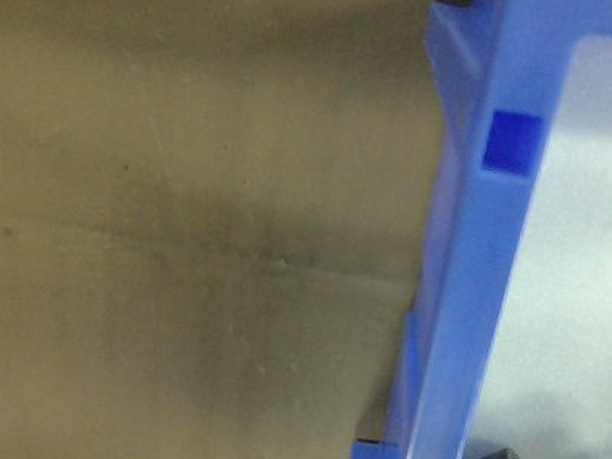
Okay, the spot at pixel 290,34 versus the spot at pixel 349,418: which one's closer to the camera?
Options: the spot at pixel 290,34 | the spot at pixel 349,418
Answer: the spot at pixel 290,34
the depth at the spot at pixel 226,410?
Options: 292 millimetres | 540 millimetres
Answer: 292 millimetres
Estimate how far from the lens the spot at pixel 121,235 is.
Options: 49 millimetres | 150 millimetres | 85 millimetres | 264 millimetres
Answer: 264 millimetres
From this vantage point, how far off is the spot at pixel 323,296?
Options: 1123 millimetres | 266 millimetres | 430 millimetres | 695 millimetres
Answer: 266 millimetres
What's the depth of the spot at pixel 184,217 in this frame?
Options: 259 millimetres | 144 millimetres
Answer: 259 millimetres
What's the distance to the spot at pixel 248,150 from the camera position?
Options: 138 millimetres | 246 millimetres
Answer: 246 millimetres
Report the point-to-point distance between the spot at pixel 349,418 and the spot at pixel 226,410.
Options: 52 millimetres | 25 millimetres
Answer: 52 millimetres
